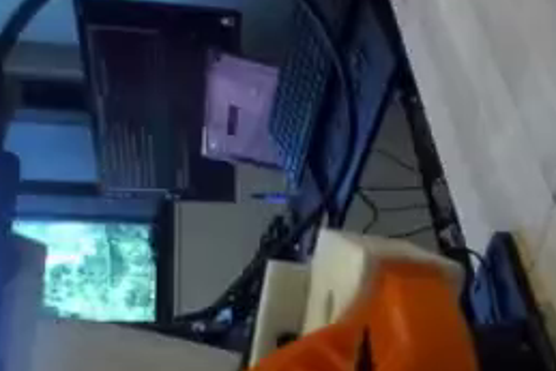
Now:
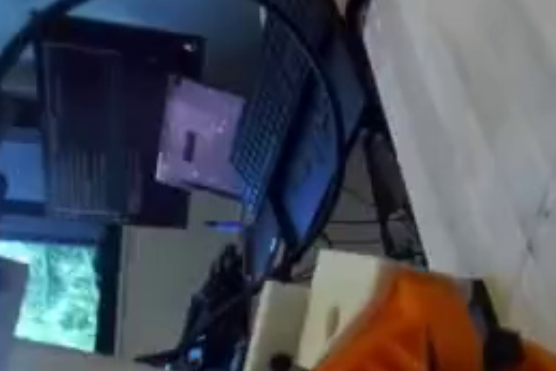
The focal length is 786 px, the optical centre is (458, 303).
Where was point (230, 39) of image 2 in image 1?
[266, 12]
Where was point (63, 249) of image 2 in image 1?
[122, 229]
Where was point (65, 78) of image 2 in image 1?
[109, 59]
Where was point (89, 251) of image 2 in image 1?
[146, 230]
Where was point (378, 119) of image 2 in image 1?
[408, 80]
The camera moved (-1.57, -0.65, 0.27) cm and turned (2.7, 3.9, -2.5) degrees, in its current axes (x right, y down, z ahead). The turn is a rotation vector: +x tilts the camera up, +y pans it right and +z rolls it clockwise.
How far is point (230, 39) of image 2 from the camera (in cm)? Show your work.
Same point in image 1: (266, 12)
Lens distortion: small
Corrected for the turn = (266, 12) rotated by (-2.7, -3.9, 2.5) degrees = (224, 39)
Parallax in x = 224 - 230 = -6 px, too small to triangulate
Depth ~ 307.4 cm
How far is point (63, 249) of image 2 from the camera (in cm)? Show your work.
Same point in image 1: (122, 229)
Lens distortion: small
Corrected for the turn = (122, 229) rotated by (-2.7, -3.9, 2.5) degrees = (61, 248)
Parallax in x = 61 - 63 = -2 px, too small to triangulate
Depth ~ 328.2 cm
